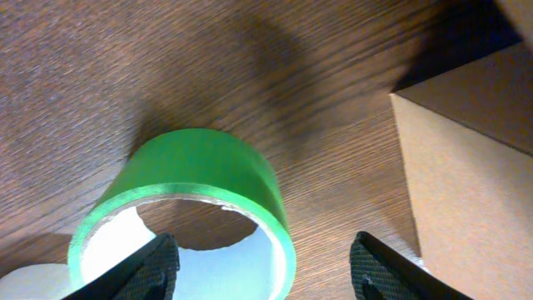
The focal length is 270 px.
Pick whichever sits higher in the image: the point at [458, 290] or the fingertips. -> The fingertips are higher in the image.
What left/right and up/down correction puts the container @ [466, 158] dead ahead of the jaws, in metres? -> Shift it 0.068 metres right and 0.030 metres up.
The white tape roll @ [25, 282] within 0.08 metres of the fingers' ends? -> No
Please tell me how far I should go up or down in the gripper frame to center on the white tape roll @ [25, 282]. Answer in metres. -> The TCP, moving up or down in the end effector's frame to center on the white tape roll @ [25, 282], needs to go 0.066 metres down.
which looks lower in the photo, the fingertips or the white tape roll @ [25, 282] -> In the photo, the white tape roll @ [25, 282] appears lower than the fingertips.
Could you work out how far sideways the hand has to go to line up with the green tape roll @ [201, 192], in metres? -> Roughly 0.022 metres left for the green tape roll @ [201, 192].
